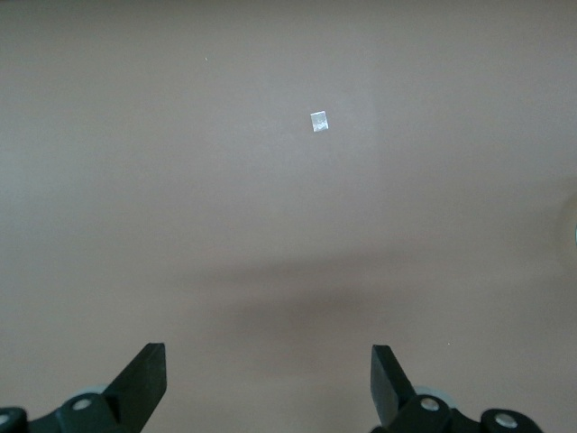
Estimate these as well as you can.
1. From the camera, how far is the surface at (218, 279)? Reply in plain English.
About 0.603 metres from the camera.
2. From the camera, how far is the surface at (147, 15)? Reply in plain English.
About 0.560 metres from the camera.
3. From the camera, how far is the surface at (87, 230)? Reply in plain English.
About 0.601 metres from the camera.
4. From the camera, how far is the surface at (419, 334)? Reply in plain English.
About 0.601 metres from the camera.
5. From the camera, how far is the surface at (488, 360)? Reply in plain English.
About 0.602 metres from the camera.
